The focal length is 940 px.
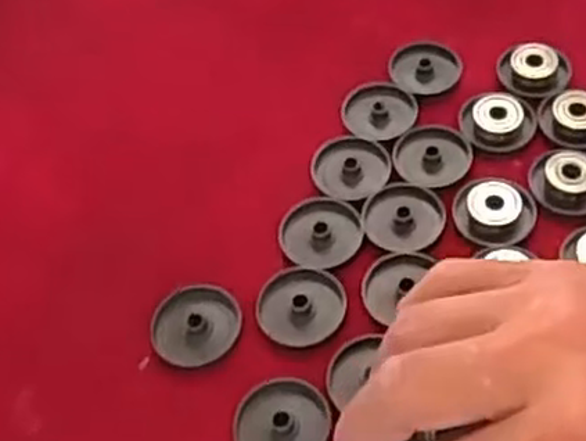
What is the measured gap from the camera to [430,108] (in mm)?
420

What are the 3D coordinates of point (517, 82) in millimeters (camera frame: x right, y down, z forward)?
(103, -63, 421)

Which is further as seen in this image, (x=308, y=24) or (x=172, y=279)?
(x=308, y=24)

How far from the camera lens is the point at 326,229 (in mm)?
384

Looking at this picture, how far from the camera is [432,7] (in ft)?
1.488

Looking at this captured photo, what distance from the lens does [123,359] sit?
374 millimetres

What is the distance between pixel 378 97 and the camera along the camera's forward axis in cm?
42.6

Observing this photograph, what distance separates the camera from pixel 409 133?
41.0 cm

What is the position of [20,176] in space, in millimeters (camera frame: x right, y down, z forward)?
(-119, -20, 430)

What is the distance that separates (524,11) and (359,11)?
0.082 meters

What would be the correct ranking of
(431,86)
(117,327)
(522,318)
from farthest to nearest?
(431,86) → (117,327) → (522,318)

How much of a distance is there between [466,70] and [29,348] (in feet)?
0.734

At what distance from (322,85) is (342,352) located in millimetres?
139

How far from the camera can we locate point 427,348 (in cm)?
28.5

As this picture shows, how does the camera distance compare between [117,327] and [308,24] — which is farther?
[308,24]

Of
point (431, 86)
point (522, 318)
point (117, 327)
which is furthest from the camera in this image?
point (431, 86)

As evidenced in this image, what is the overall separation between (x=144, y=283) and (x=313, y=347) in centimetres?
7.8

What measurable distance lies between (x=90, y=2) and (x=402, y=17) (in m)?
0.161

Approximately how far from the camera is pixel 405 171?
0.399m

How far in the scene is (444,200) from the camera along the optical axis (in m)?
0.389

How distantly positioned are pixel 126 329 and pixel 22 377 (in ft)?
0.134

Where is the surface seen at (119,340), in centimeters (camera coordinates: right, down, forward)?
(-6.6, 4.5, 38.0)
